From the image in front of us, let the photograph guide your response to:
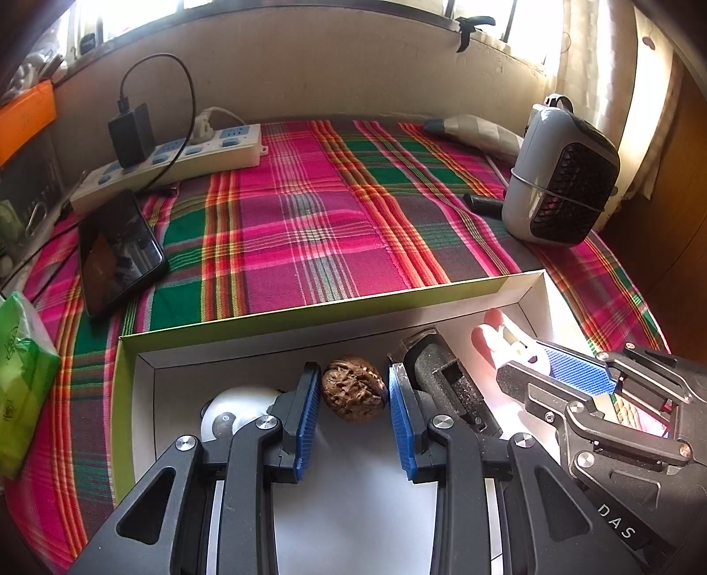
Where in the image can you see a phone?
(117,252)

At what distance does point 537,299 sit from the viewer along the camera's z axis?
0.499 feet

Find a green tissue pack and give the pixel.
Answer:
(22, 381)

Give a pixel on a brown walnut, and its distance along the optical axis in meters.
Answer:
(354, 394), 0.105 meters

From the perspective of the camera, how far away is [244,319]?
105 mm

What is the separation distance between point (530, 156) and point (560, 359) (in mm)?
157

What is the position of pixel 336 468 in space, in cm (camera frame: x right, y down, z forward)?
(-0.8, 7.5, 10.5)

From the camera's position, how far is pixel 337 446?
0.365 feet

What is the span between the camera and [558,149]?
0.450 ft

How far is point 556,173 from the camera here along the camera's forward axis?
152mm

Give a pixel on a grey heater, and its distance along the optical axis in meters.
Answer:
(561, 177), 0.153 meters

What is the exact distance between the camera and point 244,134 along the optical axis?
0.793 ft

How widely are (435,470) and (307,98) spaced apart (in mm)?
458

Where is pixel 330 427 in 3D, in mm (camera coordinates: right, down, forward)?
(-10, 58, 116)

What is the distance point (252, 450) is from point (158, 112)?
456mm

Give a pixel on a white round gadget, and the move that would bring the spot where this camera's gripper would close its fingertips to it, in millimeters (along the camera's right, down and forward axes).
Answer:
[239, 409], offset (-43, 7, -38)

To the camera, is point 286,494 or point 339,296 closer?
point 286,494

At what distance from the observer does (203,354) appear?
117 mm

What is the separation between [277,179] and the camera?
23.0 centimetres

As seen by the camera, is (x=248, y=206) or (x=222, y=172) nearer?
(x=248, y=206)

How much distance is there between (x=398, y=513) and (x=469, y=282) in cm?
11.7

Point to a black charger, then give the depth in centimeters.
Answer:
(177, 155), 20.1 centimeters

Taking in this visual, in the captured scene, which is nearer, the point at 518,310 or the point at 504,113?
the point at 518,310
